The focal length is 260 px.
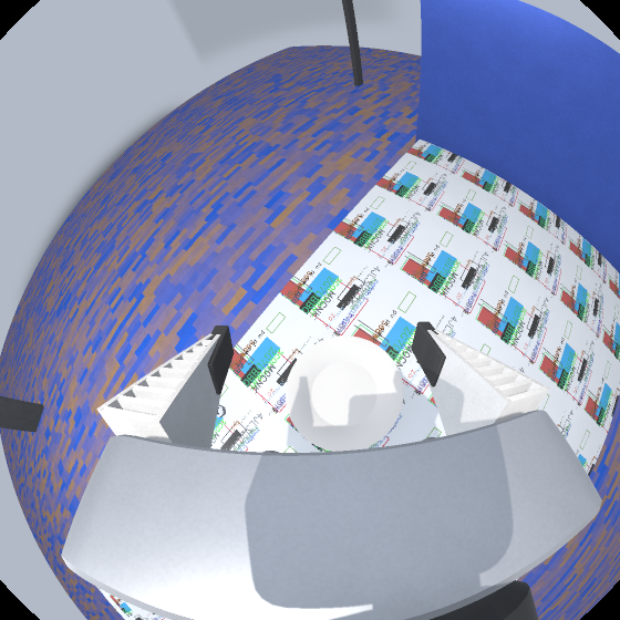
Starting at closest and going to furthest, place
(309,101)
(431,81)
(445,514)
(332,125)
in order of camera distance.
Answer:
(445,514) < (431,81) < (332,125) < (309,101)

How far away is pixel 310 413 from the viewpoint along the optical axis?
1.198ft

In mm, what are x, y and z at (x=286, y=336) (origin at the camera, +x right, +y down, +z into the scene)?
(-40, 43, 424)

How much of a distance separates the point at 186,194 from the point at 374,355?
79.02 inches

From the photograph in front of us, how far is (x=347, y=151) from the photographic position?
61.05 inches

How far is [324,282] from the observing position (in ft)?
1.455

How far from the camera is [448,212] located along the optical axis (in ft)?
1.465

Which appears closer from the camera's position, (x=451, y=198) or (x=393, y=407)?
(x=393, y=407)

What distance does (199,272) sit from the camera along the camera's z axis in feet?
4.619

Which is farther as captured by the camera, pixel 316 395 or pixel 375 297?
pixel 375 297

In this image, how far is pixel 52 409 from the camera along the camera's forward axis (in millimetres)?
1344

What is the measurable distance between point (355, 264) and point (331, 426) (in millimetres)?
276

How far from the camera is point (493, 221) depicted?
0.420 m

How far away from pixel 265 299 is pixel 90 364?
1495 millimetres

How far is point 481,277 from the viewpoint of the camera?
15.32 inches

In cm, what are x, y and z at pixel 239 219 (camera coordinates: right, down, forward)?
(-44.0, -56.4, 149.1)

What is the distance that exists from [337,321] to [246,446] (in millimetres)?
258
